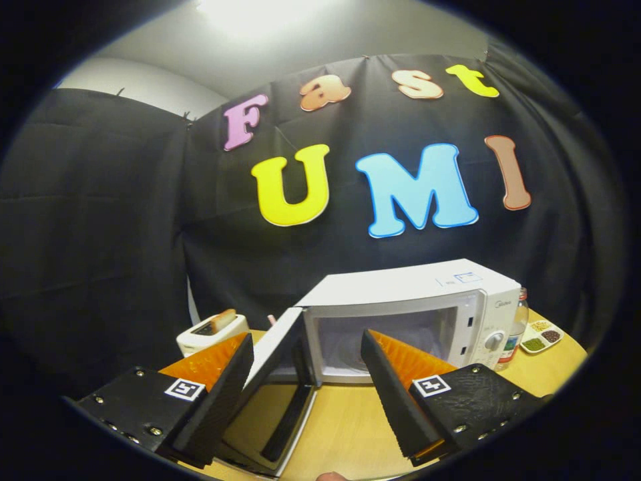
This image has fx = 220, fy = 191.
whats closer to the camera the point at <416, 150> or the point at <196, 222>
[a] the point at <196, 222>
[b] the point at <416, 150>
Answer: [b]
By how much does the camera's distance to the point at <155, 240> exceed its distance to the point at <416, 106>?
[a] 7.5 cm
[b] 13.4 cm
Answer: [b]
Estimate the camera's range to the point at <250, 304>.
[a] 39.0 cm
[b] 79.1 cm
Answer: [b]
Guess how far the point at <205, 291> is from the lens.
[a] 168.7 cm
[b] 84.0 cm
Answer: [b]
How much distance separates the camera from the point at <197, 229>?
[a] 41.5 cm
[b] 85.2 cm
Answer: [b]
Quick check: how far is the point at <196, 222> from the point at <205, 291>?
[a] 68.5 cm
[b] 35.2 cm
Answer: [b]
